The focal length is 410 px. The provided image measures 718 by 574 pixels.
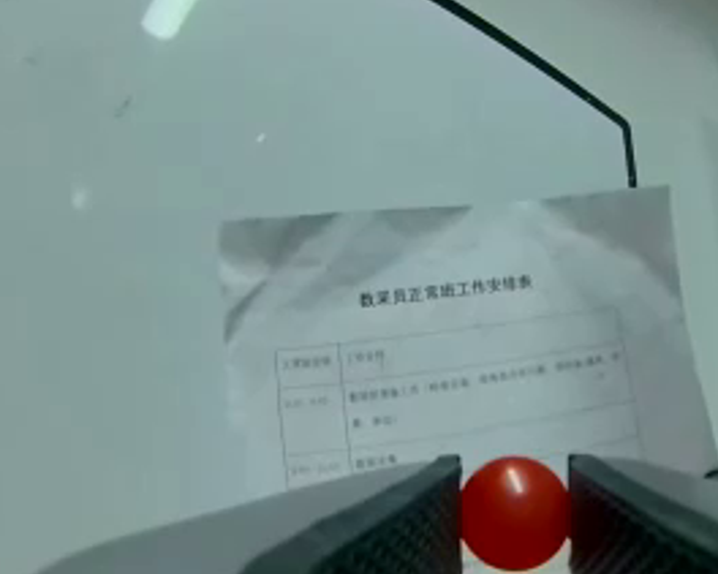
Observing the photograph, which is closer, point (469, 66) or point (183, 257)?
point (183, 257)

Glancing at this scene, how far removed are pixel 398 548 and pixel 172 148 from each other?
252 mm

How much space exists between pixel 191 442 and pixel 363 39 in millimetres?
314

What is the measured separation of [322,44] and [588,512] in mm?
339

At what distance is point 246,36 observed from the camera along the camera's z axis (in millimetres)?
277

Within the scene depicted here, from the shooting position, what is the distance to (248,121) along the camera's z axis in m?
0.274

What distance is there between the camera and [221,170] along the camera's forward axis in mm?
264

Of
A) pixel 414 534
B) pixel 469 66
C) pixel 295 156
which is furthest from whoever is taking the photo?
pixel 469 66

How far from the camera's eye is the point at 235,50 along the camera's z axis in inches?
10.78

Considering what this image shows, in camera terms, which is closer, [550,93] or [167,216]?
[167,216]

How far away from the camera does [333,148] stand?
0.295m

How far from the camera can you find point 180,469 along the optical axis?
0.234 m

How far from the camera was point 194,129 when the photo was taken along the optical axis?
25.9 centimetres

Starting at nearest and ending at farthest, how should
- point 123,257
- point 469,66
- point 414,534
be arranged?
point 414,534 < point 123,257 < point 469,66

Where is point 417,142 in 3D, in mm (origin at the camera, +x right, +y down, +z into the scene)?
(44, -118, 325)

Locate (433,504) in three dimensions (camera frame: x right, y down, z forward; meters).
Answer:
(0.016, 0.055, 0.097)

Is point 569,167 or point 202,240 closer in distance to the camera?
point 202,240

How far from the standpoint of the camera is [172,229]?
0.249 metres

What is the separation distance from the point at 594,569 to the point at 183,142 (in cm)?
28.8

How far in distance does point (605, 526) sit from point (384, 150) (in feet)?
0.943

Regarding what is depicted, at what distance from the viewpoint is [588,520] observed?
8.7cm

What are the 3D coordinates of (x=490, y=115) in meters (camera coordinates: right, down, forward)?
(0.121, -0.168, 0.363)

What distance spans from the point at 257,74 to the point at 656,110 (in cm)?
122.6
